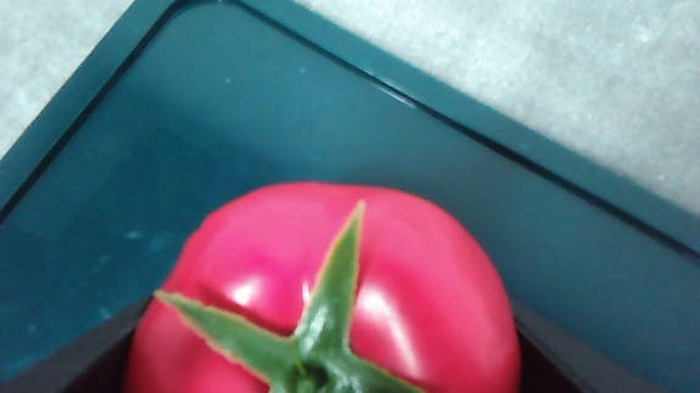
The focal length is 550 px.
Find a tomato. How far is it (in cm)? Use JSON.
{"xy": [409, 291], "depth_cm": 9.0}
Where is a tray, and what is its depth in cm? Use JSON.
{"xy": [107, 194], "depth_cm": 17.6}
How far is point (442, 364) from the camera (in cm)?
8.6
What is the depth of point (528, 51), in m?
0.18
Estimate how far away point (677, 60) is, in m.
0.18
